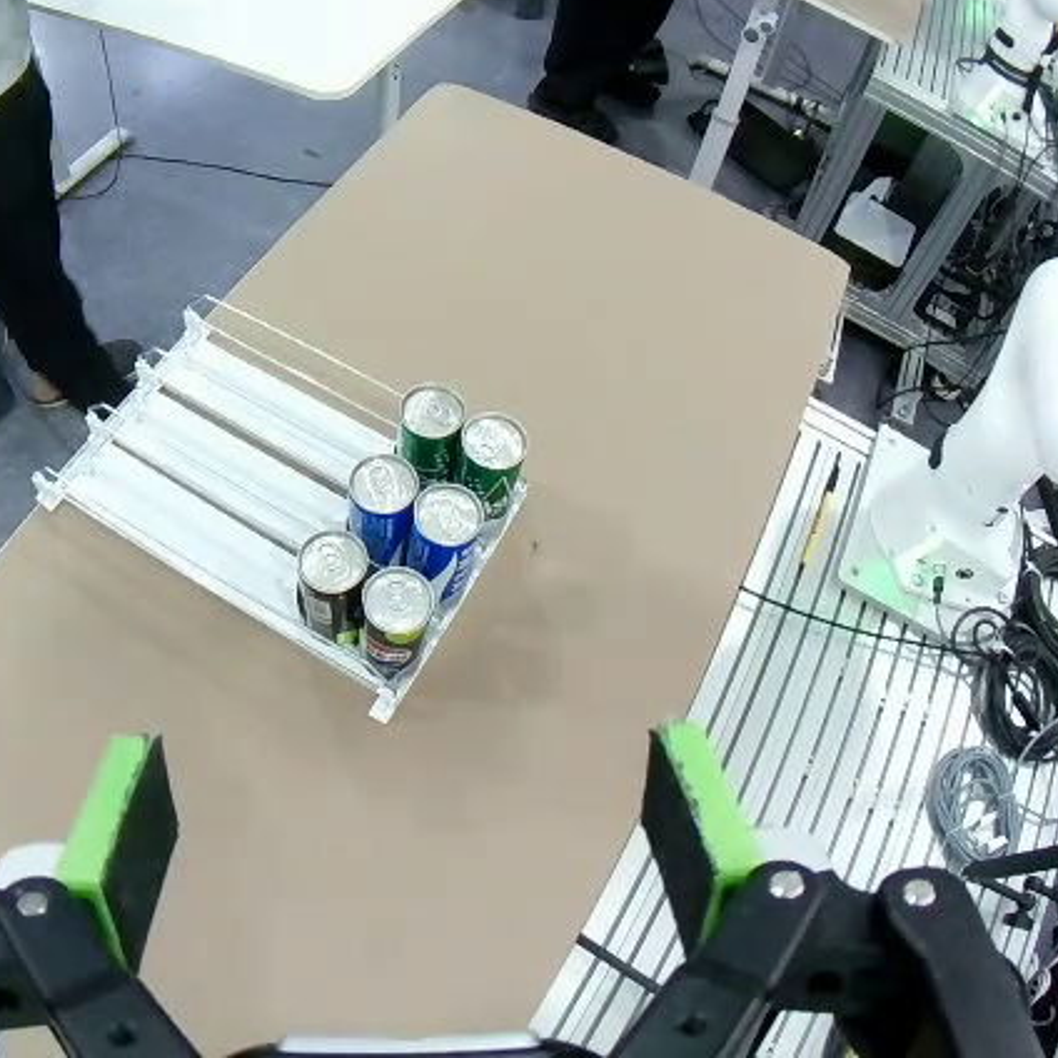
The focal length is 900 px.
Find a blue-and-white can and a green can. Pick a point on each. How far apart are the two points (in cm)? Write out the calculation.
Blue-and-white can: at (447, 515), depth ≈ 65.0 cm
Green can: at (492, 440), depth ≈ 68.4 cm
Gap across the image ≈ 6.6 cm
Depth gap = 68.4 − 65.0 = 3.4 cm
Distance = √(gap across the image² + depth gap²) = √(6.6² + 3.4²) = 7.4 cm
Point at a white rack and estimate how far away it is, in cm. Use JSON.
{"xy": [220, 465], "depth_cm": 81.4}
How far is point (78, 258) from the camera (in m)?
2.113
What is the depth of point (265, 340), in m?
0.894
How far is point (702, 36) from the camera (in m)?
2.839
